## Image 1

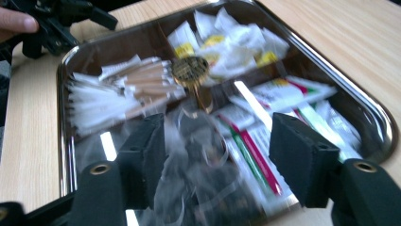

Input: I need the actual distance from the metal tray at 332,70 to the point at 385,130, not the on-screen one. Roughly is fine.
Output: approximately 7 cm
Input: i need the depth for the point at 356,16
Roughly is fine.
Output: approximately 32 cm
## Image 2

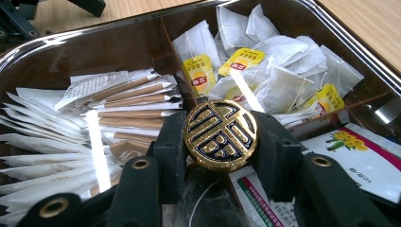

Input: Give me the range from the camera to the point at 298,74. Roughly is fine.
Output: approximately 15 cm
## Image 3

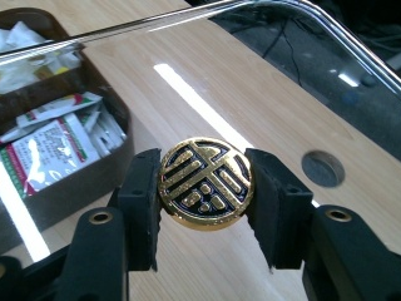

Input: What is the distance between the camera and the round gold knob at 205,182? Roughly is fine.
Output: approximately 9 cm
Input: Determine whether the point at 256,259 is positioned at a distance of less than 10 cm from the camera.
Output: no
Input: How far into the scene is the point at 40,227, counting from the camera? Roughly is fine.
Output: approximately 23 cm
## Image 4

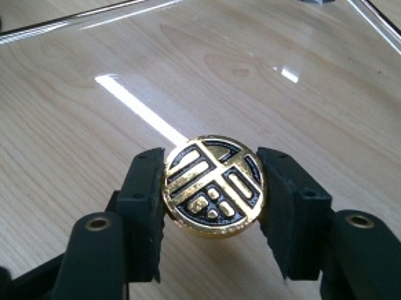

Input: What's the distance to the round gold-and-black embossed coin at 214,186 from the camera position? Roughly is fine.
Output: approximately 9 cm
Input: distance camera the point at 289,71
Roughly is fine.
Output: approximately 18 cm
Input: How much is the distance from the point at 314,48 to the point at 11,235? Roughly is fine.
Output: approximately 19 cm
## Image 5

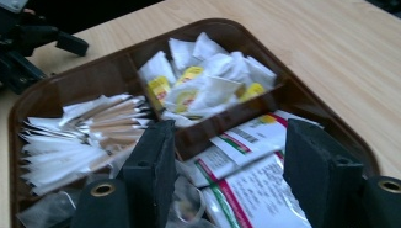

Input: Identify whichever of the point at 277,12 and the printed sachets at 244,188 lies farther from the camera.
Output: the point at 277,12
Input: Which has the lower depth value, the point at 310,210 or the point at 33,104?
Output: the point at 310,210
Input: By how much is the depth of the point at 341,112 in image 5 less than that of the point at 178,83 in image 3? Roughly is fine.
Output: 8 cm
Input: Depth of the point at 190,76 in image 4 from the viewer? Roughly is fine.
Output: approximately 17 cm
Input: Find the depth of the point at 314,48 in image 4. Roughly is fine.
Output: approximately 18 cm
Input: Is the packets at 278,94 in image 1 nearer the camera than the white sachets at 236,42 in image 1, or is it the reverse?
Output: the packets
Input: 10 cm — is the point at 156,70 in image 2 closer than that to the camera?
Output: no
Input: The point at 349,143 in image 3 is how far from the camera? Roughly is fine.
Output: approximately 35 cm
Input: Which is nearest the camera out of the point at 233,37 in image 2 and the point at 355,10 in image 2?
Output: the point at 233,37 in image 2
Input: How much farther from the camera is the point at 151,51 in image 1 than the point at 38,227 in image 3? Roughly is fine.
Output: 6 cm
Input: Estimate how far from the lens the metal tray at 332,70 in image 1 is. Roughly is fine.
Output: approximately 19 cm
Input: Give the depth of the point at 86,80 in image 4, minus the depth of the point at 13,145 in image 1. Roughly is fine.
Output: -8 cm
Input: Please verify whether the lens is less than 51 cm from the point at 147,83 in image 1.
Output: yes
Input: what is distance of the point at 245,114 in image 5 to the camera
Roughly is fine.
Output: approximately 26 cm
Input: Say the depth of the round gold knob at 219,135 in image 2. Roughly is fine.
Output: approximately 9 cm
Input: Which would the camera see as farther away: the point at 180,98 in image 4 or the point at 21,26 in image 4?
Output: the point at 21,26 in image 4
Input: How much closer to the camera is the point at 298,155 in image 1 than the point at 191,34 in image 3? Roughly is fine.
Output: 35 cm
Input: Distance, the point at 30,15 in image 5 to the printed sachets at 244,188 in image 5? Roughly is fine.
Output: approximately 35 cm
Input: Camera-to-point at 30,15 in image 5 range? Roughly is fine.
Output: approximately 35 cm
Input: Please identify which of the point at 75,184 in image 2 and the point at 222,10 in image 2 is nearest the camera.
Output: the point at 75,184 in image 2
